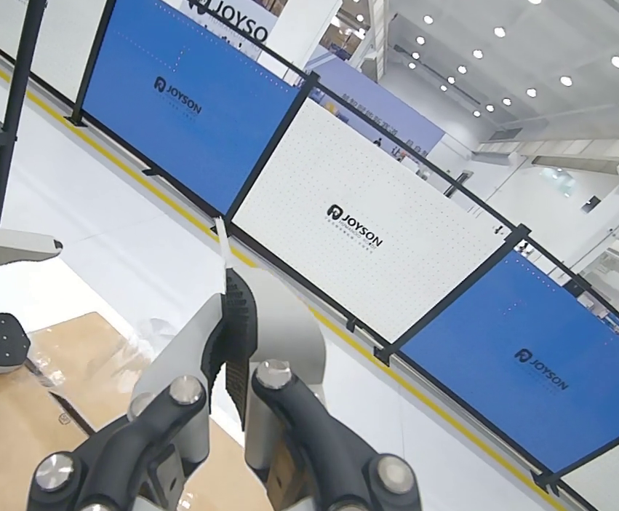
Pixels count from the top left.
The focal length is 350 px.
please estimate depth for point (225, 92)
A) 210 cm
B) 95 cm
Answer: A) 210 cm
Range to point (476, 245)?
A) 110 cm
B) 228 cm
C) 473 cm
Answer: B) 228 cm
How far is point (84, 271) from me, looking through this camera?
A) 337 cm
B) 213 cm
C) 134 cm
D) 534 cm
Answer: C) 134 cm
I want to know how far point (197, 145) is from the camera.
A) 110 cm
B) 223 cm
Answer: B) 223 cm
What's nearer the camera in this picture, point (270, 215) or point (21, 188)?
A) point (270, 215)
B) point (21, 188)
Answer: B) point (21, 188)
